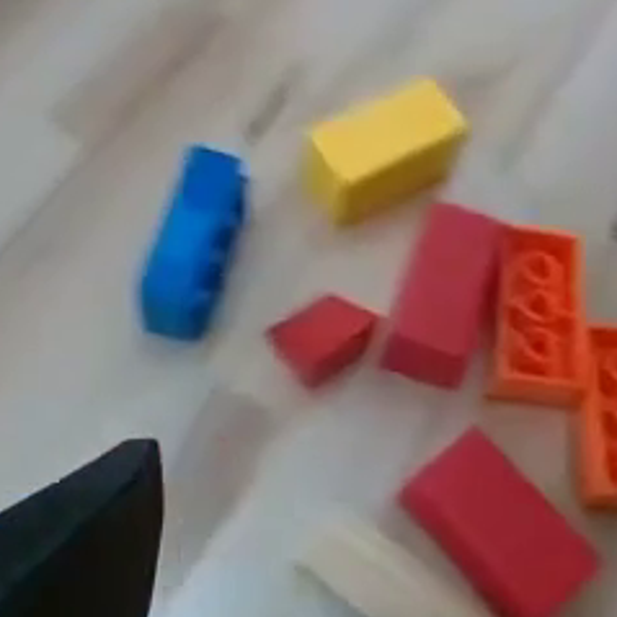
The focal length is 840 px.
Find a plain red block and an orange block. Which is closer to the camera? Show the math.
Plain red block: pixel (527, 561), depth ≈ 26.4 cm
Orange block: pixel (540, 354), depth ≈ 31.1 cm
Compare the depths: 26.4 < 31.1
Closer: plain red block
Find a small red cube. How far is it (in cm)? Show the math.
Pixel: (321, 339)
Edge pixels: (284, 363), (363, 310)
Apparent span = √((363 − 284)² + (363 − 310)²) = 95 px
True span ≈ 3.5 cm
Depth = focal length × true span / apparent span = 840 × 3.5 / 95 = 30.9 cm
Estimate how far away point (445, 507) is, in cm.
26.9
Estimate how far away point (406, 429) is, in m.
0.309
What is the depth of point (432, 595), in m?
0.270
